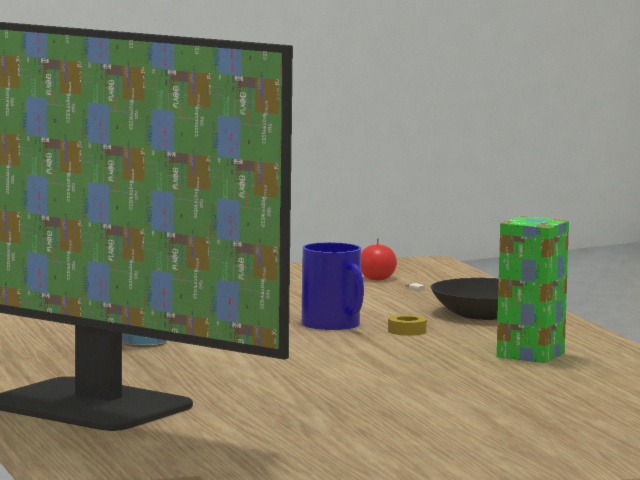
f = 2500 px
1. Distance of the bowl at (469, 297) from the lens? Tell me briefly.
I'd say 3.63 meters.
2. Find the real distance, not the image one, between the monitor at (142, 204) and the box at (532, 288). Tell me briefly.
It's about 0.63 meters.
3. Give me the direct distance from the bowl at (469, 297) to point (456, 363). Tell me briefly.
Estimated: 0.26 meters.
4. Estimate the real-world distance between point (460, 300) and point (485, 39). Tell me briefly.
Just about 3.86 meters.
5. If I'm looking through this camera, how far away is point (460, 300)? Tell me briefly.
Around 3.64 meters.
